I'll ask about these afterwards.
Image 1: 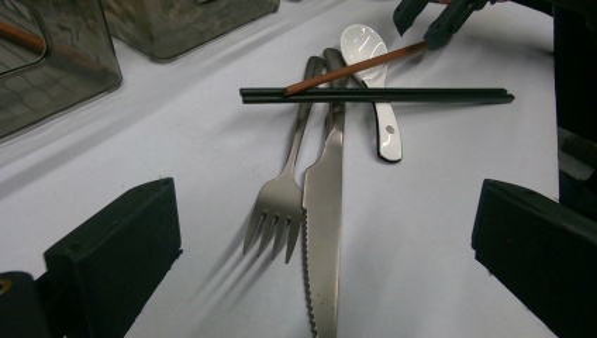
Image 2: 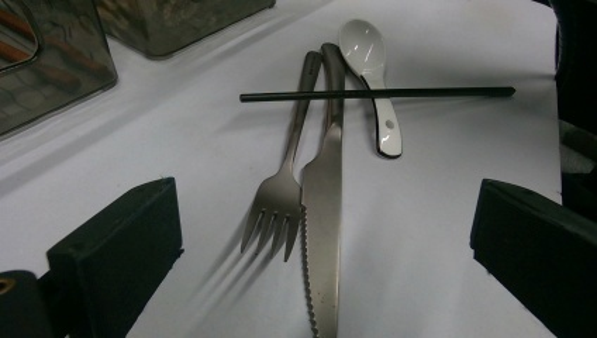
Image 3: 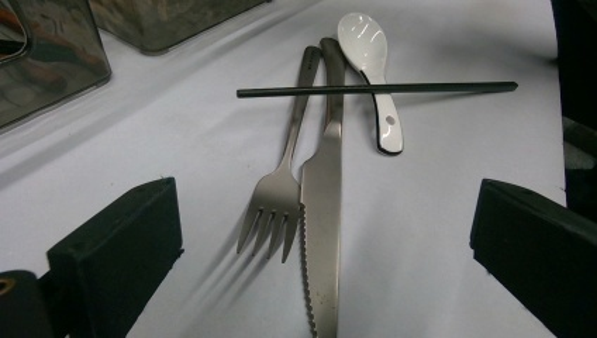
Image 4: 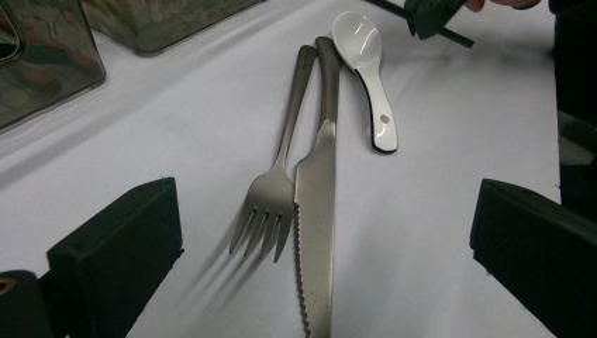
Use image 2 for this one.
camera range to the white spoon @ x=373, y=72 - 8.9 inches
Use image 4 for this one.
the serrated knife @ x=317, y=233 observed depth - 5.6 inches
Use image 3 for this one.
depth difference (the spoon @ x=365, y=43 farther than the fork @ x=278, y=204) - 3.5 inches
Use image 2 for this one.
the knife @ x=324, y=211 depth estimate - 6.0 inches
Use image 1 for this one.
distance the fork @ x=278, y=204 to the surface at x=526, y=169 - 7.0 inches
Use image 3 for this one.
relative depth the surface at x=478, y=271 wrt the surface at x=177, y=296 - 1.1 inches
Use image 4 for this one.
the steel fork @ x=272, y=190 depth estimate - 6.0 inches
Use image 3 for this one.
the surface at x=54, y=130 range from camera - 6.1 inches
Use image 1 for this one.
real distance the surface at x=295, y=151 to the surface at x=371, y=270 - 3.0 inches
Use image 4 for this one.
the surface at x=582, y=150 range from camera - 46.3 inches
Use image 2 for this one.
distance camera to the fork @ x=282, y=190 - 6.1 inches
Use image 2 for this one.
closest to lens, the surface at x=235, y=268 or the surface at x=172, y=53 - the surface at x=235, y=268
